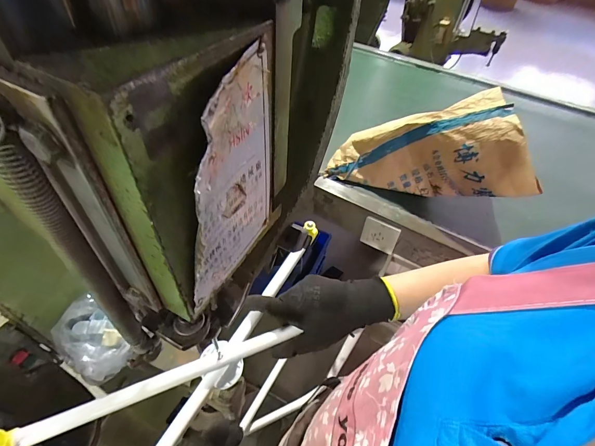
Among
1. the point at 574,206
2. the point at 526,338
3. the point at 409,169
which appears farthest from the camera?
the point at 574,206

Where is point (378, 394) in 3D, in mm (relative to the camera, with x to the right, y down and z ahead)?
(56, 117, 214)

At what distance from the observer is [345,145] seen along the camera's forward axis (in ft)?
2.91

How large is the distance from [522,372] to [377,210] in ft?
2.06

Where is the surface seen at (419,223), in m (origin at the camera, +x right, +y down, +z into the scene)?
(0.298, 0.001, 0.764)

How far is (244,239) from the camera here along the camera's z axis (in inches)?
6.92

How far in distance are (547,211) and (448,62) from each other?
1.37 m

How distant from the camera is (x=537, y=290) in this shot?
7.50 inches

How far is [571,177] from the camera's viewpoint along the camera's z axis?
1.31 meters

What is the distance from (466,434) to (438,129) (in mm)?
710

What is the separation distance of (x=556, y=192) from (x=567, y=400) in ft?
5.17

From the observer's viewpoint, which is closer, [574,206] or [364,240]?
[364,240]

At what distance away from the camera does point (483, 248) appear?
70.4 centimetres

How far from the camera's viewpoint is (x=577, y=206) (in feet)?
4.47

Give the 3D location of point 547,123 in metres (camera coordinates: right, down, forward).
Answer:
(0.970, -0.387, 1.216)

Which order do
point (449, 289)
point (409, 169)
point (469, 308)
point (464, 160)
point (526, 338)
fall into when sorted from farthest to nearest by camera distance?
point (409, 169) → point (464, 160) → point (449, 289) → point (469, 308) → point (526, 338)

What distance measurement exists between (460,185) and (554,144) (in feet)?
2.76

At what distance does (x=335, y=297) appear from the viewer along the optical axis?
1.203 ft

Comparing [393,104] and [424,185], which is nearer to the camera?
[424,185]

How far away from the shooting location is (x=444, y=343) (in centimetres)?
19.6

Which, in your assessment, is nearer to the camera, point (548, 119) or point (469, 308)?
point (469, 308)

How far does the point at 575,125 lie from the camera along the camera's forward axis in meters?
1.23

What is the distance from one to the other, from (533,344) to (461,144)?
2.052 feet
